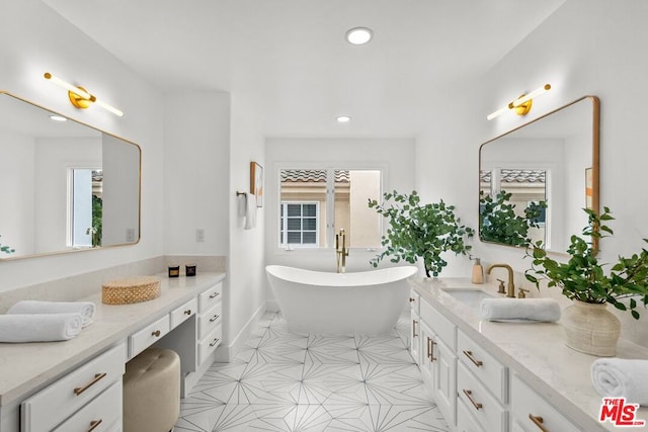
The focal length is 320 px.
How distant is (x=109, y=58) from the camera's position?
2.19 m

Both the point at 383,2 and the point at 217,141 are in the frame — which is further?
the point at 217,141

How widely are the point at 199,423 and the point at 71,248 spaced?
1.35 metres

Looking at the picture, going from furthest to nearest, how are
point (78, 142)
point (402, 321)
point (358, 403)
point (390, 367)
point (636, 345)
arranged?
point (402, 321) > point (390, 367) > point (358, 403) > point (78, 142) > point (636, 345)

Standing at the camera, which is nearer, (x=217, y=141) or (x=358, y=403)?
(x=358, y=403)

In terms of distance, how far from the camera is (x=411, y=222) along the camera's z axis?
279 cm

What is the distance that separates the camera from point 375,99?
3.03 m

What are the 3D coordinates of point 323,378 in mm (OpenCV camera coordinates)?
(-4, 1337, 2631)

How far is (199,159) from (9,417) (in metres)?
2.22

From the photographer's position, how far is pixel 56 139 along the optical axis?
1768 millimetres

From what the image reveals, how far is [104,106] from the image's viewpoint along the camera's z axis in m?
2.08

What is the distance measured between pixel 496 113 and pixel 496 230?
2.64 feet

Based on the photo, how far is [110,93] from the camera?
221cm

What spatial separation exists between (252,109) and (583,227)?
2897 millimetres

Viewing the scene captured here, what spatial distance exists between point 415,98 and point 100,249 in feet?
9.19

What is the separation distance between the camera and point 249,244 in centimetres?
356

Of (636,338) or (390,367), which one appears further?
(390,367)

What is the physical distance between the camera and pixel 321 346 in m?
3.26

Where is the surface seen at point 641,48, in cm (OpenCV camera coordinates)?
(123, -65, 125)

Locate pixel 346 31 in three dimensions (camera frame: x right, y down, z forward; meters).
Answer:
(0.14, -1.10, 1.91)

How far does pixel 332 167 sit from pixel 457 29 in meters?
2.74

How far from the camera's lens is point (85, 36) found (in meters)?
1.96

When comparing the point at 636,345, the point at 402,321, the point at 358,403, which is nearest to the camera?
the point at 636,345
